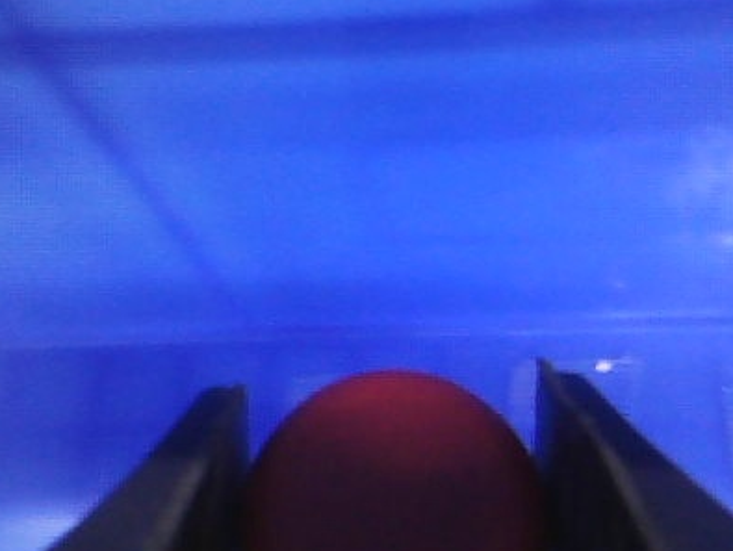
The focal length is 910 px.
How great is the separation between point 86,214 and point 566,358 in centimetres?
11.9

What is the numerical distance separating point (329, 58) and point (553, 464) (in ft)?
0.201

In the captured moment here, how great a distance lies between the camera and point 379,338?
0.752 feet

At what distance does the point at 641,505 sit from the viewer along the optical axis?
0.274 ft

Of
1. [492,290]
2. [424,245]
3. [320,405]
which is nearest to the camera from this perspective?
[320,405]

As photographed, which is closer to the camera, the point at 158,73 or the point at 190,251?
the point at 158,73

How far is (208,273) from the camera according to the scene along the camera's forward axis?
0.642ft

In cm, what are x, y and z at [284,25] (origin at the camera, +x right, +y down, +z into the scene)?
(-1.1, -3.3, 11.9)

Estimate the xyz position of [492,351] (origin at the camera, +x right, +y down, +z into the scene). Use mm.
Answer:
(31, 19, 226)

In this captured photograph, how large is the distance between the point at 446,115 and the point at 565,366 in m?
0.104

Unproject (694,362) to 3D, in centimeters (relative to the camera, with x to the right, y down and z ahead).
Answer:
(7.9, 2.1, 22.1)

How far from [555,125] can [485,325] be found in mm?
90

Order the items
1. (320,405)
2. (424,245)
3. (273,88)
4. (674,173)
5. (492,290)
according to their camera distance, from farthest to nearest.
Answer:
(492,290), (424,245), (674,173), (273,88), (320,405)

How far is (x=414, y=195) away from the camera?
16.2 centimetres

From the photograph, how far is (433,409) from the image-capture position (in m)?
0.111

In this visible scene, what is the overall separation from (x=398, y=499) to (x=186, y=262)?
9.8 centimetres

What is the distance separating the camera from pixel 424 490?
0.353ft

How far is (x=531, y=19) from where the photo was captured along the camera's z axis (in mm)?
117

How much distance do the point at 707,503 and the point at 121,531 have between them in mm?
52

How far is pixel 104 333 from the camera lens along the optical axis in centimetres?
23.2

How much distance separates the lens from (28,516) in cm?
22.9

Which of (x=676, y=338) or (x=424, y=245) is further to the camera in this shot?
(x=676, y=338)

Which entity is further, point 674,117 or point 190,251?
point 190,251
